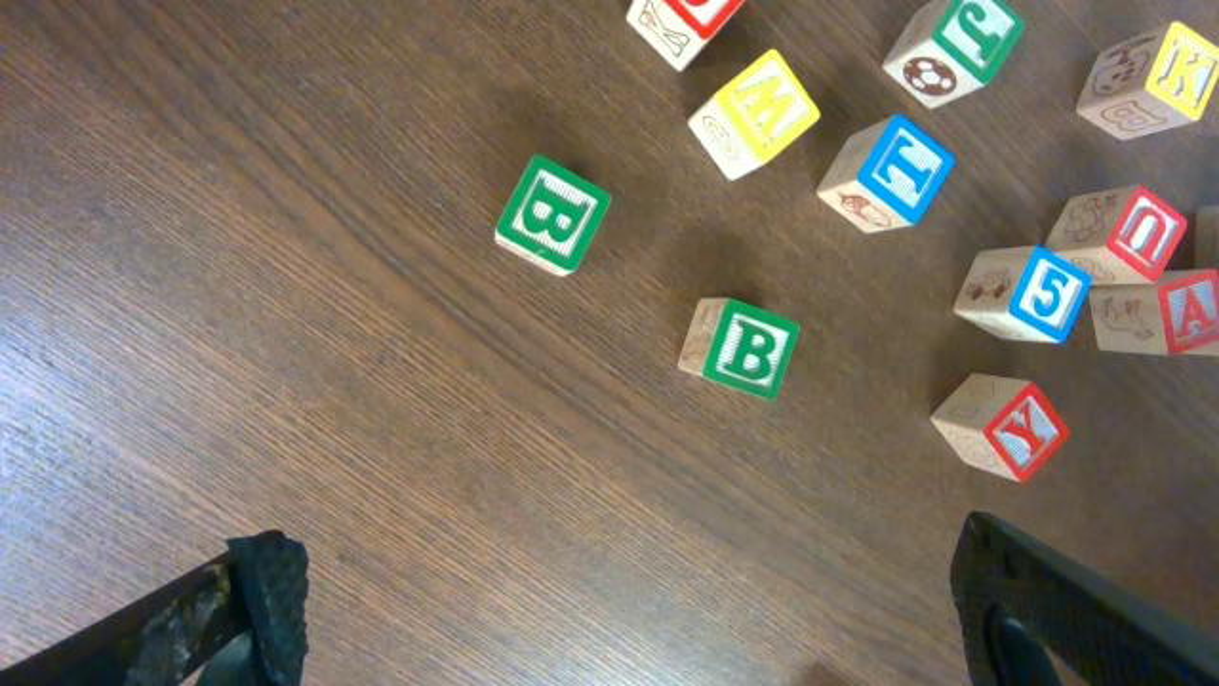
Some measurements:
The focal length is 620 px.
> Would a 5 cm slot accommodate the block at 759,113 widthwise?
Yes
> Would a 5 cm slot accommodate the blue-lettered cube at 890,170 widthwise?
Yes
> Determine the distance from the red-faced cube at 997,420 to the block at 759,113.
About 15.1 cm
> Let me know the depth of the block at 759,113.
About 21.6 cm
> Tell me the distance from the viewpoint to the blue-lettered cube at 890,170.
About 22.5 cm
